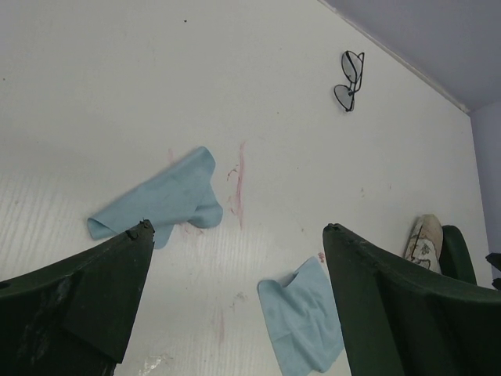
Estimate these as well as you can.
the soft creased blue cloth near [178, 196] lateral displacement	left by 7 centimeters
